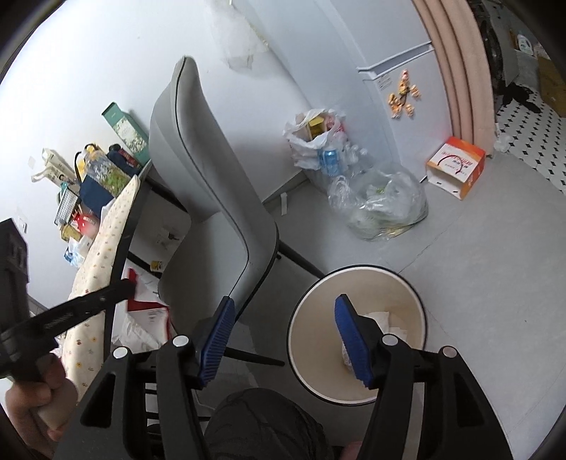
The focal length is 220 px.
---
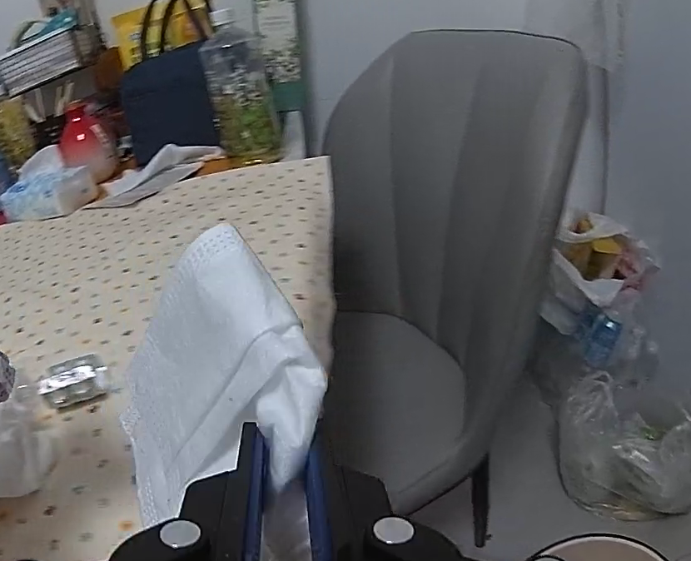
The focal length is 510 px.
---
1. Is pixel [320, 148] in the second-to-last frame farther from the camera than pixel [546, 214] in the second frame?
Yes
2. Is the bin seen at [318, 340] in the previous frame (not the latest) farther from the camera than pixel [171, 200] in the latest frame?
No
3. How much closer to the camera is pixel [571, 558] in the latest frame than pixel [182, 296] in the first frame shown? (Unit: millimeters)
98
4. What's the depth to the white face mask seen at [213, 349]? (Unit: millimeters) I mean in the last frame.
137
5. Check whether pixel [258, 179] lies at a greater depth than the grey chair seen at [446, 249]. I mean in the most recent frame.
No
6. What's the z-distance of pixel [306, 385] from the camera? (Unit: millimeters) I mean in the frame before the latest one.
301
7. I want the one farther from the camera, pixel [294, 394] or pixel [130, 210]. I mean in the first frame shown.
pixel [294, 394]
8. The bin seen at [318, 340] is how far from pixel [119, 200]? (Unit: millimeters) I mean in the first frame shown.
642
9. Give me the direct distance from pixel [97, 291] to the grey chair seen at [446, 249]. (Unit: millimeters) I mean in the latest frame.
490
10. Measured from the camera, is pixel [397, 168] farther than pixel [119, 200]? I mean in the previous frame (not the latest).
Yes
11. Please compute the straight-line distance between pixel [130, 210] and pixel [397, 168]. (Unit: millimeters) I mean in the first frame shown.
775
